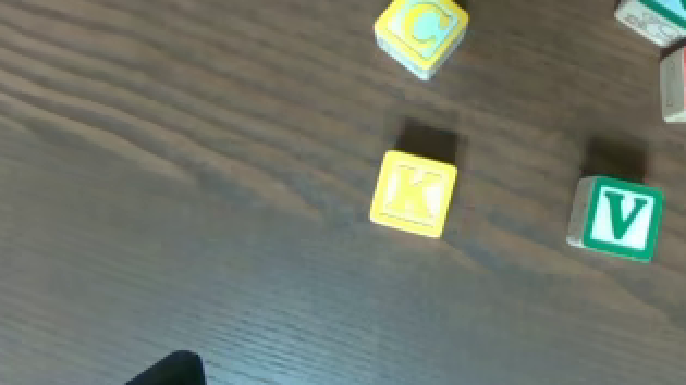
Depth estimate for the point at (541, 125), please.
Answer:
0.312 m
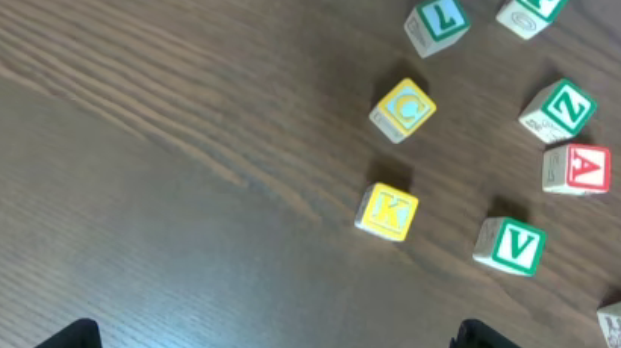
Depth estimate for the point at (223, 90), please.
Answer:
0.357 m
